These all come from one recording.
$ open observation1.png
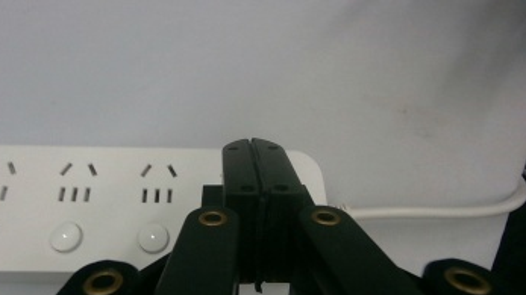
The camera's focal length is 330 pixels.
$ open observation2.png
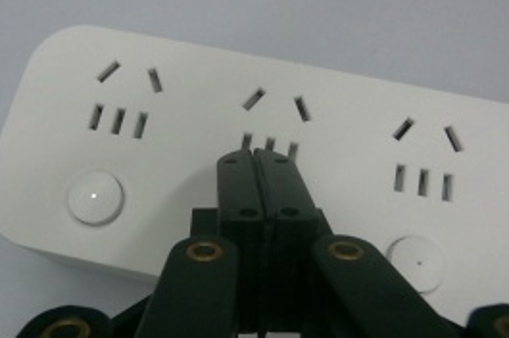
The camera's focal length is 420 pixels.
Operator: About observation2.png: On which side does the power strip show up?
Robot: Right
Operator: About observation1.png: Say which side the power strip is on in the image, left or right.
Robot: Left
